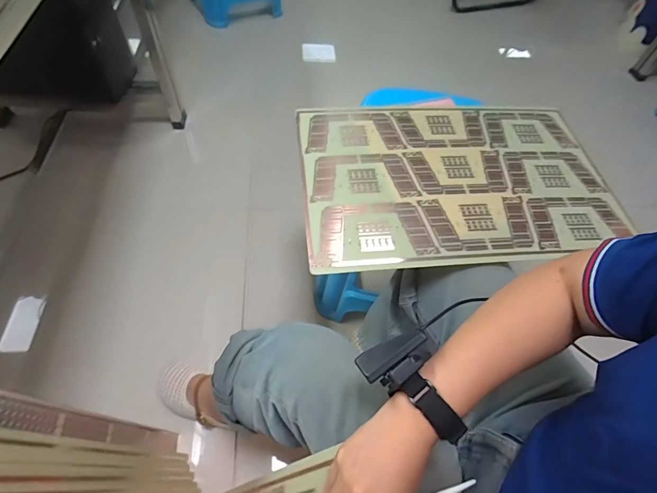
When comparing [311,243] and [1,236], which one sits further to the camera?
[1,236]

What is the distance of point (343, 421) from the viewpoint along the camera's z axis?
39.9 cm

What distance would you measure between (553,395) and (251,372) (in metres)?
0.393

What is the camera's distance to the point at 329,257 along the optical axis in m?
0.503

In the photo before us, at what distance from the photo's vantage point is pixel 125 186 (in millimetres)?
1267

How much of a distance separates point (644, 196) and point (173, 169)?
1579mm

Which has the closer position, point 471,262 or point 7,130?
point 471,262

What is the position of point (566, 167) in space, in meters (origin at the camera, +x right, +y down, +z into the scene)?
(0.406, -0.134, 0.633)

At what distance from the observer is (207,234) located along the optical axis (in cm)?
144.8

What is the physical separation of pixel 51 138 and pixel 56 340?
636 mm

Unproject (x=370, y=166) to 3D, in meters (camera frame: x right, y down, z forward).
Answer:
(0.067, -0.128, 0.597)

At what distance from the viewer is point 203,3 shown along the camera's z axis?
1.521 m

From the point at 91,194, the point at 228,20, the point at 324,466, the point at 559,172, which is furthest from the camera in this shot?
the point at 228,20

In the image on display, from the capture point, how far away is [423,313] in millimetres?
581

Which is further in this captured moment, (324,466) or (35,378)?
(35,378)

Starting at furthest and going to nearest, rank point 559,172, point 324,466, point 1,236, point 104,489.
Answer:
point 1,236
point 559,172
point 104,489
point 324,466

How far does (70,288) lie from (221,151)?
750 mm

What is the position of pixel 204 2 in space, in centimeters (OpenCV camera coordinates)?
(-50.4, -99.6, 151.4)

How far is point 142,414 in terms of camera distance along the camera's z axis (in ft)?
4.395

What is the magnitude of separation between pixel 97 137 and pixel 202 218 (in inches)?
16.72

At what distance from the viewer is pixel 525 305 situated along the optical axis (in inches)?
13.97

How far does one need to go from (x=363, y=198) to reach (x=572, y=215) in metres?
0.329

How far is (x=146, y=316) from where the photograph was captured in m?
1.407
